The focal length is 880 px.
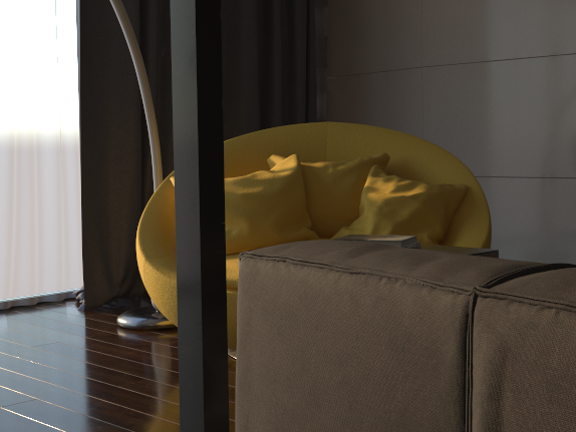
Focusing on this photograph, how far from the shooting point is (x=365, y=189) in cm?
390

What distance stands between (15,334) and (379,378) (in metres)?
3.38

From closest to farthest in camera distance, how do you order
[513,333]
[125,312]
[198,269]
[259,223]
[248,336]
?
[513,333] < [248,336] < [198,269] < [259,223] < [125,312]

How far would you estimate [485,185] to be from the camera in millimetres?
5254

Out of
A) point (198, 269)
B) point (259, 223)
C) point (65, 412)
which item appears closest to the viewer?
point (198, 269)

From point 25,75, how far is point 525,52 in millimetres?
2805

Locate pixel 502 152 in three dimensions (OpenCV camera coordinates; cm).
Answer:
(127, -38, 515)

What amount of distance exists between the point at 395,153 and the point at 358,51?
2.06 metres

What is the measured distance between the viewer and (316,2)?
6.36 metres

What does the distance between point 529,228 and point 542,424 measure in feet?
13.4

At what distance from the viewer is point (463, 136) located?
5.36 meters

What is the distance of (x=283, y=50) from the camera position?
619 centimetres

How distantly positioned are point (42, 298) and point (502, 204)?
8.87 feet

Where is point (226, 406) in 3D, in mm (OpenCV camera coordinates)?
(-142, 450, 2144)

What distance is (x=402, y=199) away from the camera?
3.76 meters

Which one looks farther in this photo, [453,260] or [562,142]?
[562,142]

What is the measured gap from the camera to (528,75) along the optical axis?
498cm

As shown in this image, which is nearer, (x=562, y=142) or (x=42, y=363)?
(x=42, y=363)

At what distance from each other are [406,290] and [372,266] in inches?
5.4

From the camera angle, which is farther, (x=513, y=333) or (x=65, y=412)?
(x=65, y=412)

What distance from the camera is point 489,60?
17.0 feet

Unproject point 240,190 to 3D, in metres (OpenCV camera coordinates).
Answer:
(-0.20, -0.11, 3.87)

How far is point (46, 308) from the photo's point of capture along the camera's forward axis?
5.16 m
